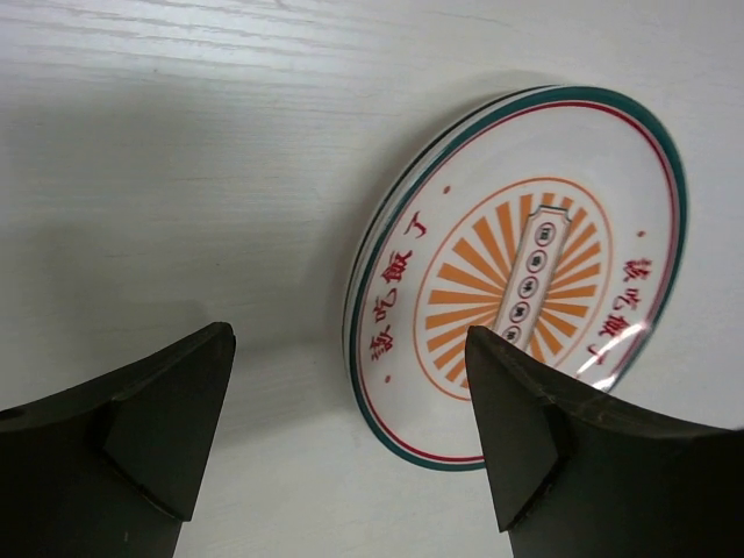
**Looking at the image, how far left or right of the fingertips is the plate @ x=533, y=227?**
7.9 cm right.

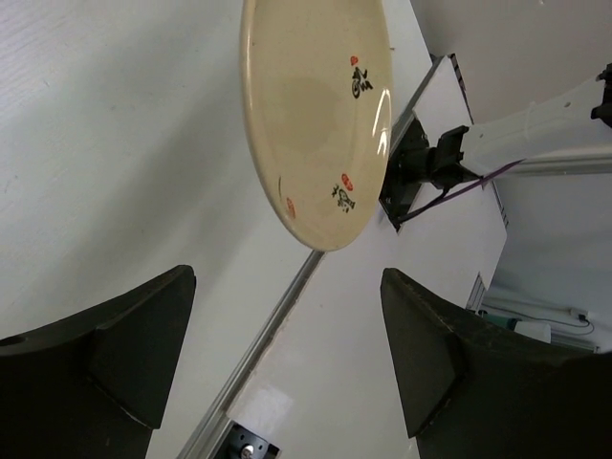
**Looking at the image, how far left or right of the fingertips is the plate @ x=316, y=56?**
1.4 cm right.

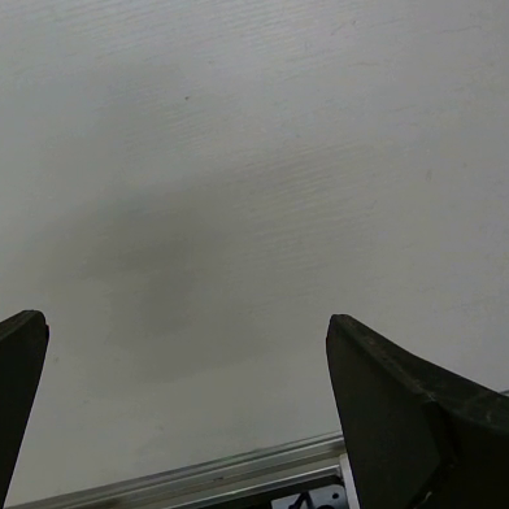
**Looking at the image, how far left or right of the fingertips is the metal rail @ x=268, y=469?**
6.3 cm right.

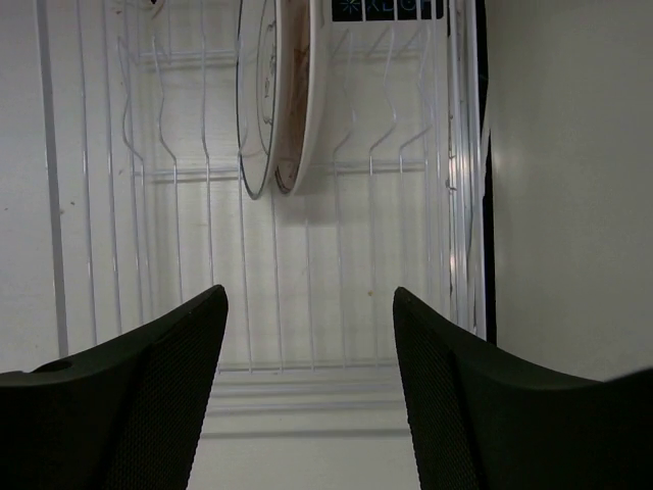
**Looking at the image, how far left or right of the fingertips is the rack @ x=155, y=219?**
16.7 cm left.

